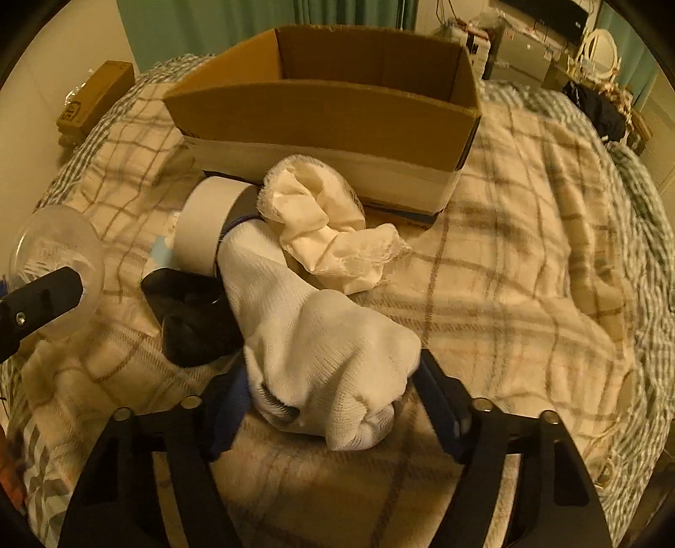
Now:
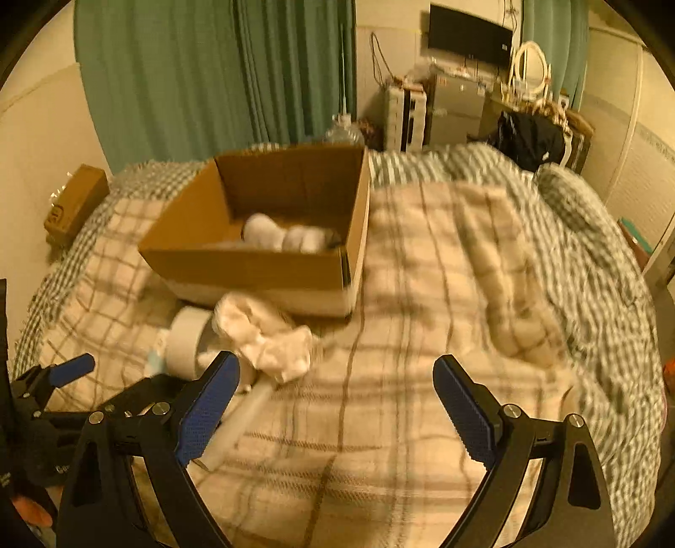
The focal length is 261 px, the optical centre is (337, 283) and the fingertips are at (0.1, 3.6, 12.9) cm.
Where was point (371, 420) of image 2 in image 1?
[463, 362]
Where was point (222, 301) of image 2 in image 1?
[279, 169]
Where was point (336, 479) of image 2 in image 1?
[423, 451]
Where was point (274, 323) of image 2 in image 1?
[348, 210]
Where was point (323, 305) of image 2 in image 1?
[412, 193]
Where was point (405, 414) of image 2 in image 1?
[503, 359]
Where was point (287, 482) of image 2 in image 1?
[350, 454]
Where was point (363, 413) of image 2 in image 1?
[452, 351]
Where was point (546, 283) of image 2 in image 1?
[623, 252]
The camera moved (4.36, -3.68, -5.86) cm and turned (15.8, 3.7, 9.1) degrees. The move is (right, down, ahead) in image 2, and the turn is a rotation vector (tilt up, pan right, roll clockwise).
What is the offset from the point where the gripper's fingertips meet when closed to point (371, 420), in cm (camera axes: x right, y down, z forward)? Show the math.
Same point in image 1: (463, 362)
Lens distortion: too large to triangulate
Depth: about 16.9 cm
Right of the camera: about 2.5 cm
Down from the camera: about 10.0 cm
From the fingertips = (right, down, depth) - fingertips = (2.5, 10.0, 16.9) - (0.1, 3.6, 12.9) = (2.4, 6.4, 4.0) cm
Would closing now pinch that exact spot? no
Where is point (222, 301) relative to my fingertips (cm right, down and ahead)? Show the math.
Same point in image 1: (279, 169)
Lens distortion: too large to triangulate
Depth: about 19.2 cm
Right of the camera: about -9.1 cm
Down from the camera: about 1.5 cm
From the fingertips = (right, down, depth) - fingertips = (-9.1, 1.5, 19.2) - (0.1, 3.6, 12.9) = (-9.2, -2.1, 6.3) cm
Would closing now pinch that exact spot? no
